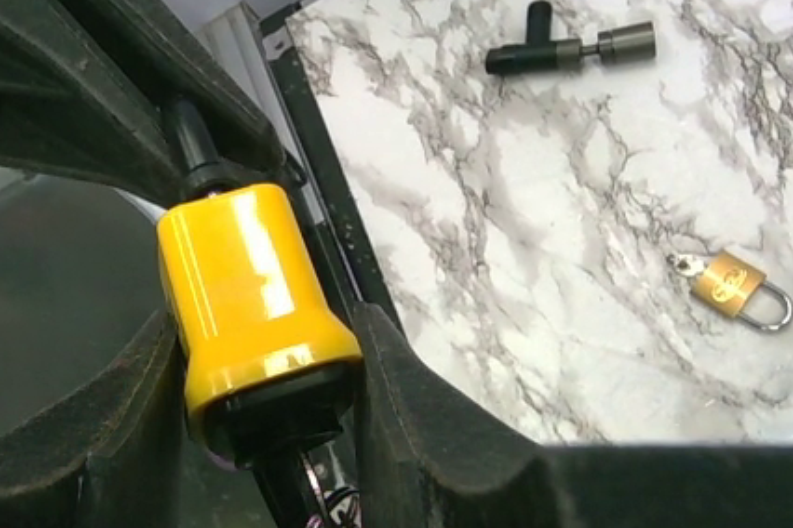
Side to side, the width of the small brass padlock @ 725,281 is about 3.6 cm.
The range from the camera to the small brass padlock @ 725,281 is 47.8 cm.
